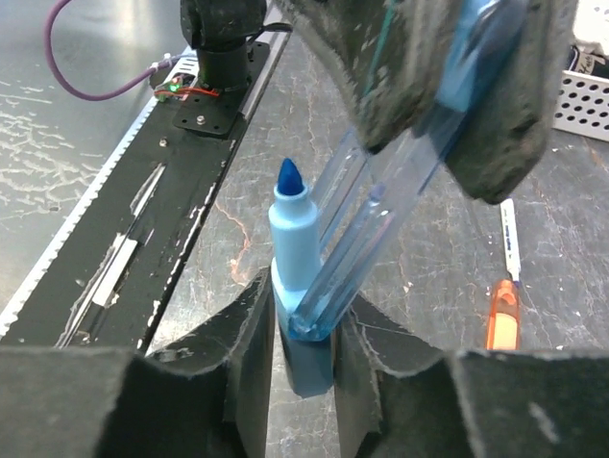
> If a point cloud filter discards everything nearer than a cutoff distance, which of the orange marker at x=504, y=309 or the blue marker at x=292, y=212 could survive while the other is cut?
The orange marker
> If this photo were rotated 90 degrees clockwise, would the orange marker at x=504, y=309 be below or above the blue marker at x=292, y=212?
Below
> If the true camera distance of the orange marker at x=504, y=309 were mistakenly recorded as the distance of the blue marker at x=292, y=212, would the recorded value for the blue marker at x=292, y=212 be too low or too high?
Too high
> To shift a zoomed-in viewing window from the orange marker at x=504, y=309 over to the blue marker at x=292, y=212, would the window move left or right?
Left
